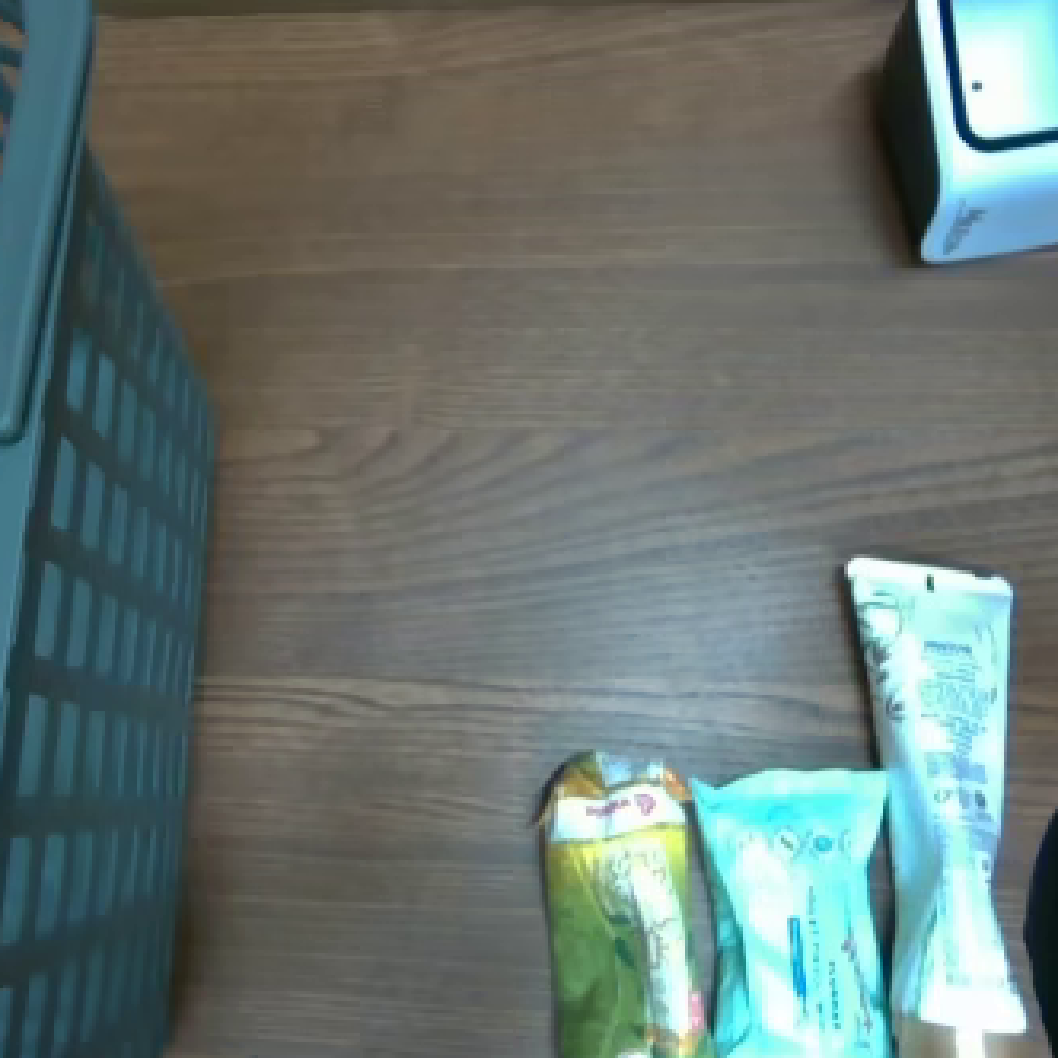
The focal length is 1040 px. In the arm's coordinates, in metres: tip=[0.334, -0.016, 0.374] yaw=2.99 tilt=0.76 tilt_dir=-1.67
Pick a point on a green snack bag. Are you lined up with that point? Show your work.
Green snack bag: at (613, 814)
Going straight down, the gripper lands at: (505, 829)
Error right in the image ≈ 0.044 m
Error up in the image ≈ 0.006 m
Image right, in the arm's axes = (cos(yaw), sin(yaw)) = (cos(2.99), sin(2.99)) = (-0.989, 0.151)
Image up, in the arm's axes = (-sin(yaw), cos(yaw)) = (-0.151, -0.989)
Move = error right × image right + error up × image up = 0.044 × (-0.989, 0.151) + 0.006 × (-0.151, -0.989) = (-0.044, 0.001) m
Target = tip + move = (0.334, -0.016) + (-0.044, 0.001) = (0.290, -0.015) m
Length of the move = √((-0.044)² + 0.001²) = 0.044 m
Lined up (within 0.02 m)? 0.044 ≥ 0.02, so no
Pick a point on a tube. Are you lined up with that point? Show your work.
Tube: at (932, 610)
Going straight down, the gripper lands at: (505, 829)
Error right in the image ≈ 0.187 m
Error up in the image ≈ 0.092 m
Image right, in the arm's axes = (cos(yaw), sin(yaw)) = (cos(2.99), sin(2.99)) = (-0.989, 0.151)
Image up, in the arm's axes = (-sin(yaw), cos(yaw)) = (-0.151, -0.989)
Move = error right × image right + error up × image up = 0.187 × (-0.989, 0.151) + 0.092 × (-0.151, -0.989) = (-0.199, -0.063) m
Target = tip + move = (0.334, -0.016) + (-0.199, -0.063) = (0.135, -0.079) m
Length of the move = √((-0.199)² + (-0.063)²) = 0.209 m
Lined up (within 0.02 m)? 0.209 ≥ 0.02, so no
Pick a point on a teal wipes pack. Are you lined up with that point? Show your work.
Teal wipes pack: at (791, 823)
Going straight down, the gripper lands at: (505, 829)
Error right in the image ≈ 0.119 m
Error up in the image ≈ 0.002 m
Image right, in the arm's axes = (cos(yaw), sin(yaw)) = (cos(2.99), sin(2.99)) = (-0.989, 0.151)
Image up, in the arm's axes = (-sin(yaw), cos(yaw)) = (-0.151, -0.989)
Move = error right × image right + error up × image up = 0.119 × (-0.989, 0.151) + 0.002 × (-0.151, -0.989) = (-0.118, 0.016) m
Target = tip + move = (0.334, -0.016) + (-0.118, 0.016) = (0.216, 0.000) m
Length of the move = √((-0.118)² + 0.016²) = 0.119 m
Lined up (within 0.02 m)? 0.119 ≥ 0.02, so no
